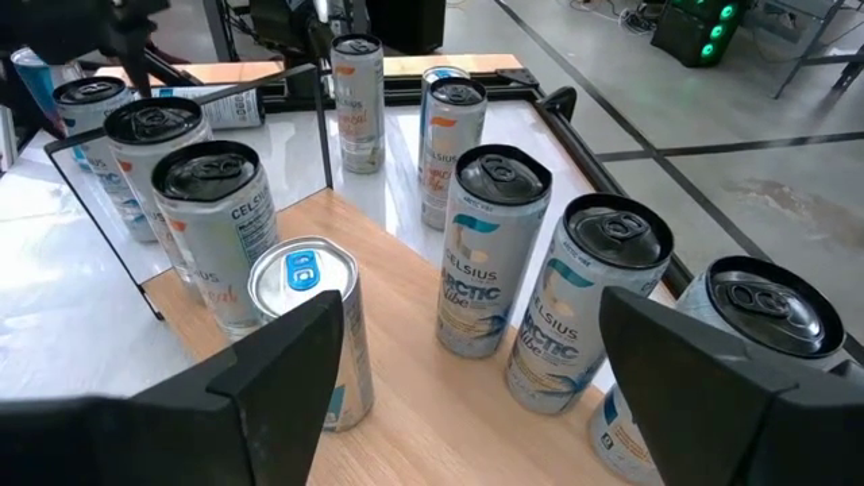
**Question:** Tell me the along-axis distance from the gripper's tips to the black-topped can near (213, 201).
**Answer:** about 11.3 cm

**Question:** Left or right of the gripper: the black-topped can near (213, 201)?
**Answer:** left

